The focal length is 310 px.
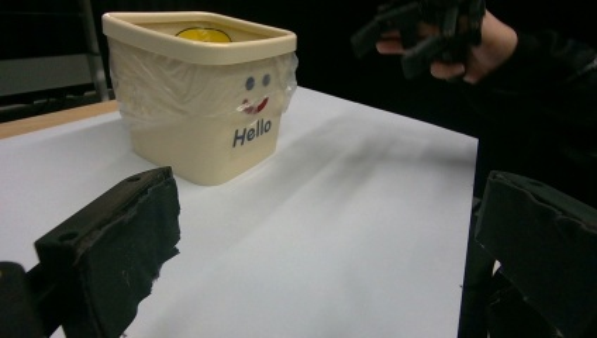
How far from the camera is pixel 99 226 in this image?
0.06 m

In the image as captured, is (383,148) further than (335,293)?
Yes

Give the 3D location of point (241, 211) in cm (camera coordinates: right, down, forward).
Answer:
(-5.6, 4.2, 30.2)

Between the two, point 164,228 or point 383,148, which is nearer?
point 164,228

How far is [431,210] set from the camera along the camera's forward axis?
0.35 m

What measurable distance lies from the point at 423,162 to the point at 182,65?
349 millimetres

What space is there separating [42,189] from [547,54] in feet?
1.87

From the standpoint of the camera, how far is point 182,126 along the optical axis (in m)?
0.30

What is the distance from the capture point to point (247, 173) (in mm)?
362

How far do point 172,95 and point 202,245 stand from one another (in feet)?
0.47

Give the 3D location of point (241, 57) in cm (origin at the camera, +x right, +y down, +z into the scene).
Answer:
(-5.2, -10.1, 27.5)

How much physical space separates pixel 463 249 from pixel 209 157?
0.27 meters

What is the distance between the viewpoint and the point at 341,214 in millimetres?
318

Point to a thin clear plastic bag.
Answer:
[162, 85]

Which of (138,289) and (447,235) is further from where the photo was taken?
(447,235)

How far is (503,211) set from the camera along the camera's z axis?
0.08m

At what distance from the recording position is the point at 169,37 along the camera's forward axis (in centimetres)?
25.9

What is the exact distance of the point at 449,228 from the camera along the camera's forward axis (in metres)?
0.32
